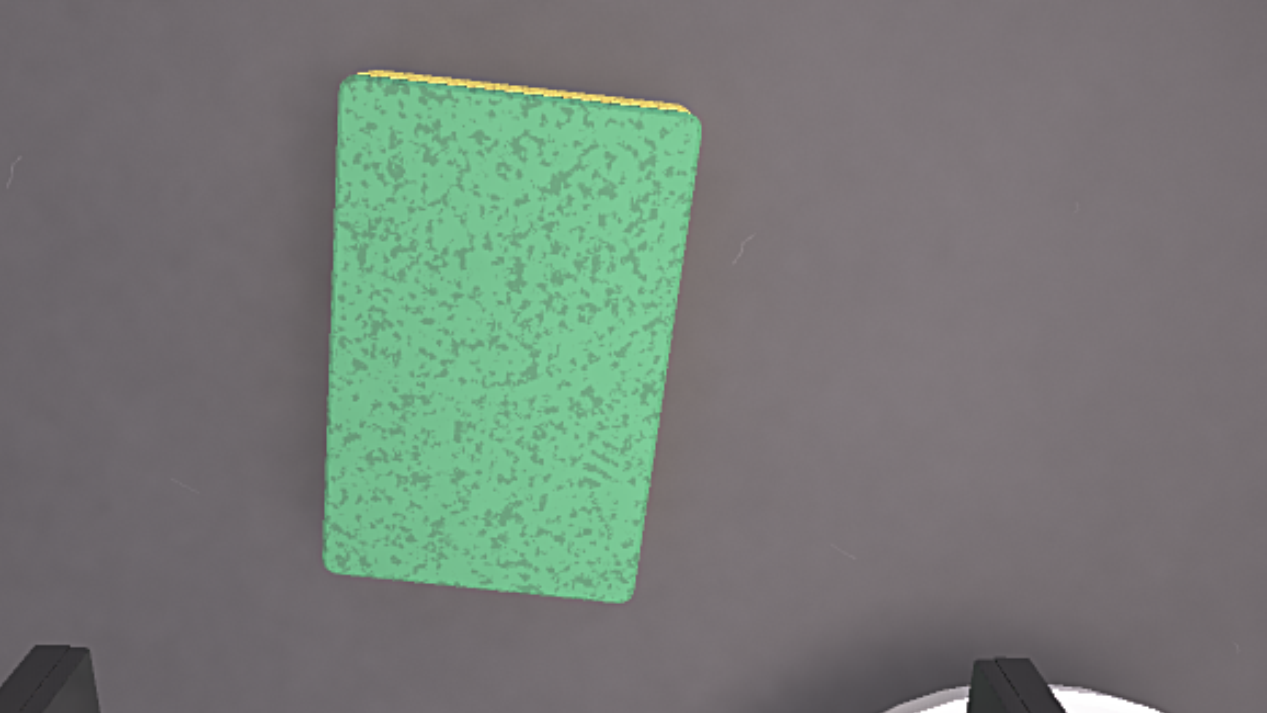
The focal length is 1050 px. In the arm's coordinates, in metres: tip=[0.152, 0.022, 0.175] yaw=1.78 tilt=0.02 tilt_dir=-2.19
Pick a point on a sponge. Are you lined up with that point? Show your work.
Sponge: pixel (500, 330)
Where the gripper would land: (557, 374)
Offset right in the image ≈ -0.012 m
Offset up in the image ≈ 0.010 m
Image right, in the arm's axes = (cos(yaw), sin(yaw)) = (cos(1.78), sin(1.78)) = (-0.208, 0.978)
Image up, in the arm's axes = (-sin(yaw), cos(yaw)) = (-0.978, -0.208)
Move = offset right × image right + offset up × image up = -0.012 × (-0.208, 0.978) + 0.010 × (-0.978, -0.208) = (-0.007, -0.014) m
Goal = tip + move = (0.152, 0.022) + (-0.007, -0.014) = (0.145, 0.008) m
Distance to move = √((-0.007)² + (-0.014)²) = 0.016 m
Lined up (within 0.02 m)? 0.016 < 0.02, so yes
